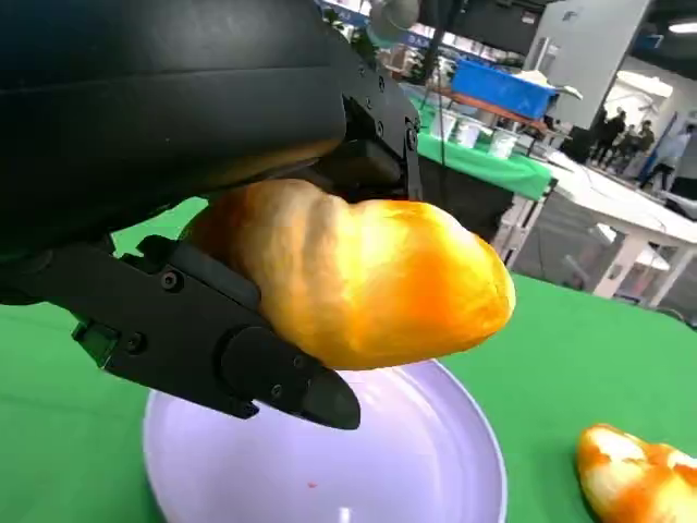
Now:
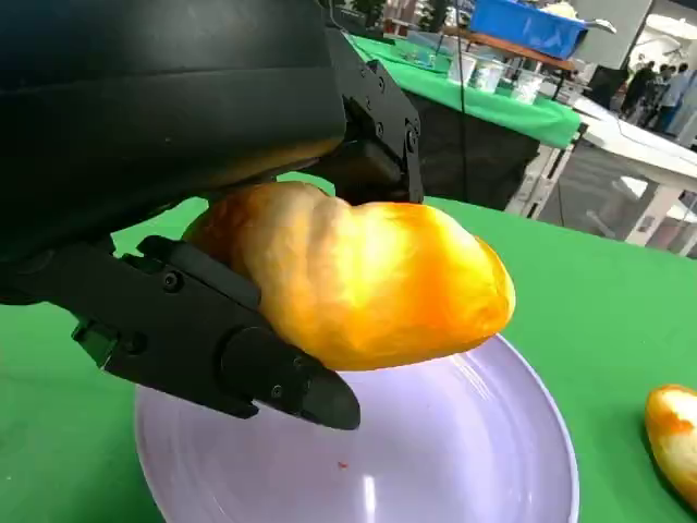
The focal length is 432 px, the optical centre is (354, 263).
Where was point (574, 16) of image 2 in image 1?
[545, 82]
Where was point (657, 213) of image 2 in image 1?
[624, 262]
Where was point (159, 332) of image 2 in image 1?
on the gripper
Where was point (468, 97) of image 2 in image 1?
[448, 151]
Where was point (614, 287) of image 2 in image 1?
[569, 334]
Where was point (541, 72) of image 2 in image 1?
[517, 131]
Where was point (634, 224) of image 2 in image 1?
[604, 272]
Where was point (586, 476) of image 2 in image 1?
[522, 501]
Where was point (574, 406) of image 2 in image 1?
[518, 441]
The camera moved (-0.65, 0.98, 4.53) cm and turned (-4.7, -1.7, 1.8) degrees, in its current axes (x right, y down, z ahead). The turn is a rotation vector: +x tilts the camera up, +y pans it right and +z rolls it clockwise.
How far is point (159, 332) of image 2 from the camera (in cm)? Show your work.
Same point in image 1: it moves with the camera, so can't triangulate
Estimated depth ≈ 8.0 cm
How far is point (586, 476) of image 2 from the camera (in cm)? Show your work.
Same point in image 1: (522, 501)
Lens distortion: small
With the camera's turn undone = (522, 501) rotated by (4.7, 1.7, -1.8) degrees = (537, 454)
Disparity in x = 537 - 586 = -49 px
Pixels from centre = 537 - 354 = 183 px
Depth = (focal length · move right - pixels from centre · move ahead) / disparity = (432 · (-0.65) - 183 · 4.53) / (-49) = (-280.8 - 828.99) / (-49) = -1109.79 / (-49) = 22.6 cm
